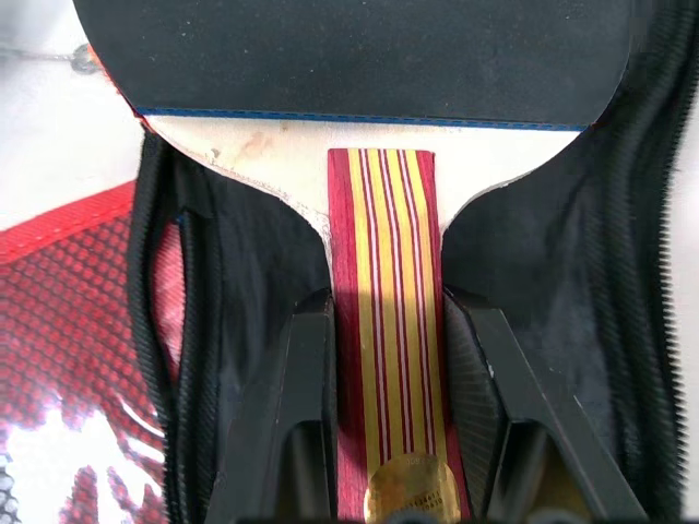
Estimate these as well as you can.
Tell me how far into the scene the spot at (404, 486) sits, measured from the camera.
7.9 centimeters

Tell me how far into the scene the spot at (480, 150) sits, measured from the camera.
10.3 centimeters

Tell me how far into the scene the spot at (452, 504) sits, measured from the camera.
7.8 centimeters

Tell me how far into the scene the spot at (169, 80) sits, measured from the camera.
9.7 centimeters

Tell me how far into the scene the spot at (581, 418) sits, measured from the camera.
6.0 centimeters

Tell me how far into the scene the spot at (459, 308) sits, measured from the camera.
7.9 centimeters

